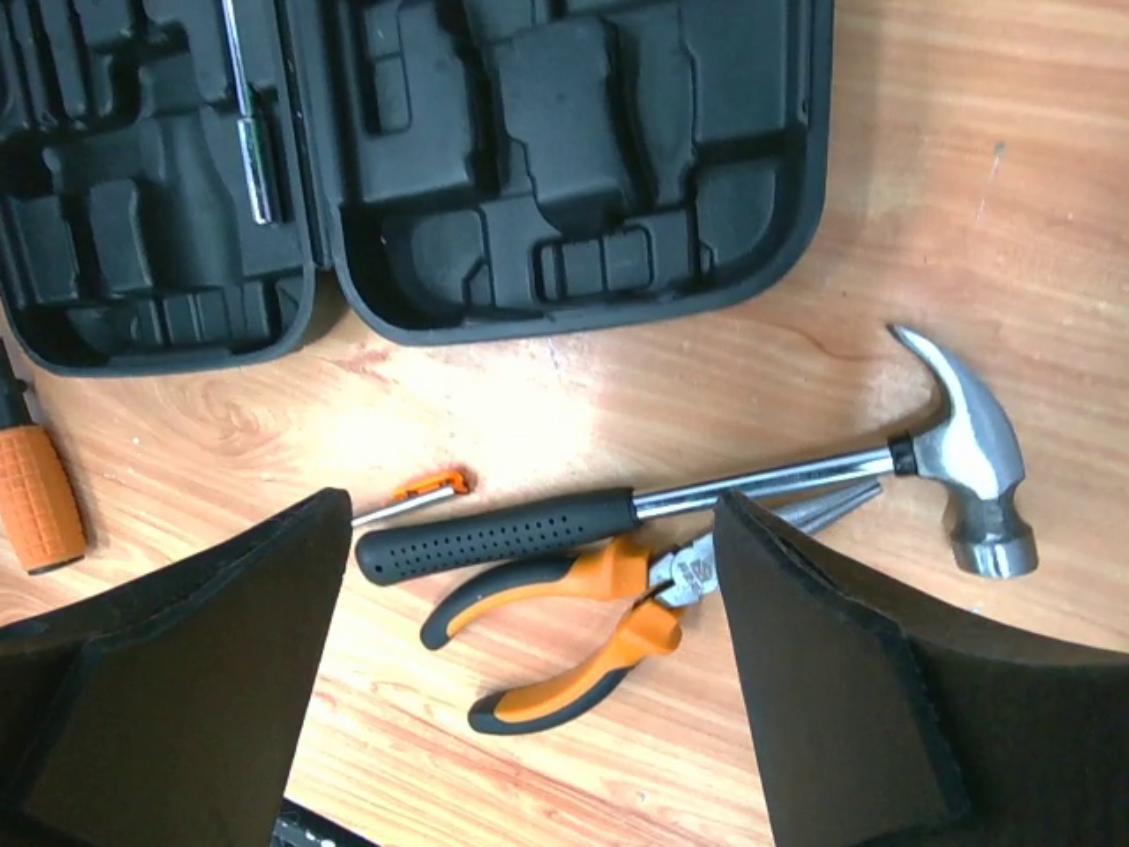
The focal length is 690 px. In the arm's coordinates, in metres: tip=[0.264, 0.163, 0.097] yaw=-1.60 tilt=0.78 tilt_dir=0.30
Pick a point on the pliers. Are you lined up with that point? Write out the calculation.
Pliers: pixel (667, 583)
Spot straight below the gripper: (616, 443)
Gap right in the picture ≈ 0.019 m
Gap up in the picture ≈ -0.041 m
Picture right, in the arm's axes = (cos(yaw), sin(yaw)) = (cos(-1.60), sin(-1.60)) = (-0.029, -1.000)
Picture up, in the arm's axes = (-sin(yaw), cos(yaw)) = (1.000, -0.029)
Move = gap right · picture right + gap up · picture up = 0.019 · (-0.029, -1.000) + (-0.041) · (1.000, -0.029) = (-0.042, -0.018) m
Goal = tip + move = (0.264, 0.163) + (-0.042, -0.018) = (0.222, 0.145) m
Length of the move = √((-0.042)² + (-0.018)²) = 0.046 m
Lined up (within 0.02 m)? 0.046 ≥ 0.02, so no
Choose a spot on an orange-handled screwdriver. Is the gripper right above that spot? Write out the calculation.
Orange-handled screwdriver: pixel (41, 519)
Spot straight below the gripper: (616, 443)
Gap right in the picture ≈ -0.249 m
Gap up in the picture ≈ -0.045 m
Picture right, in the arm's axes = (cos(yaw), sin(yaw)) = (cos(-1.60), sin(-1.60)) = (-0.029, -1.000)
Picture up, in the arm's axes = (-sin(yaw), cos(yaw)) = (1.000, -0.029)
Move = gap right · picture right + gap up · picture up = -0.249 · (-0.029, -1.000) + (-0.045) · (1.000, -0.029) = (-0.038, 0.250) m
Goal = tip + move = (0.264, 0.163) + (-0.038, 0.250) = (0.226, 0.413) m
Length of the move = √((-0.038)² + 0.250²) = 0.253 m
Lined up (within 0.02 m)? 0.253 ≥ 0.02, so no
